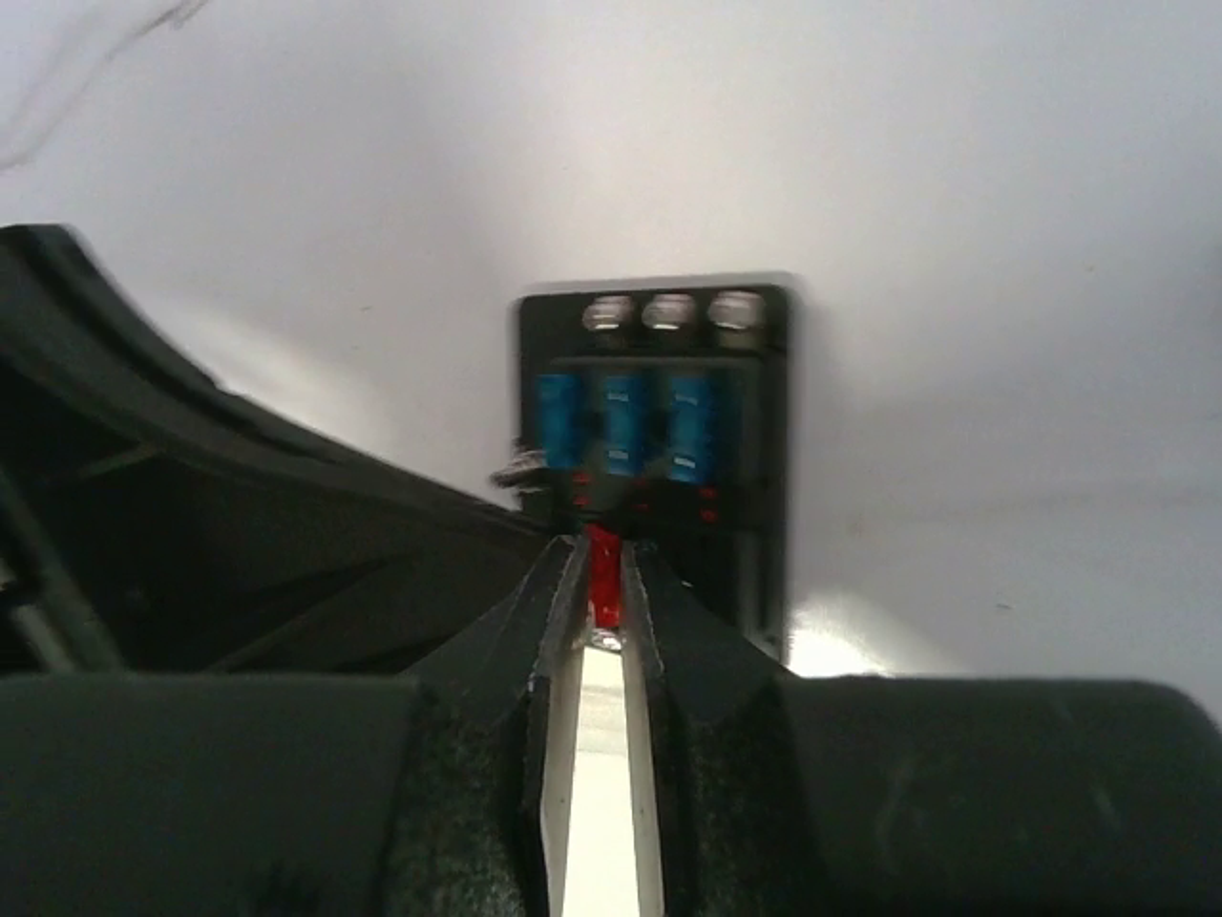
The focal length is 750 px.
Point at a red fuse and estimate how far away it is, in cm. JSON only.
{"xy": [604, 543], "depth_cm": 14.7}
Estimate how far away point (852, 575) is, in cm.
15.2
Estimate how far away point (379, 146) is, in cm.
20.9
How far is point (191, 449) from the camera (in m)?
0.117
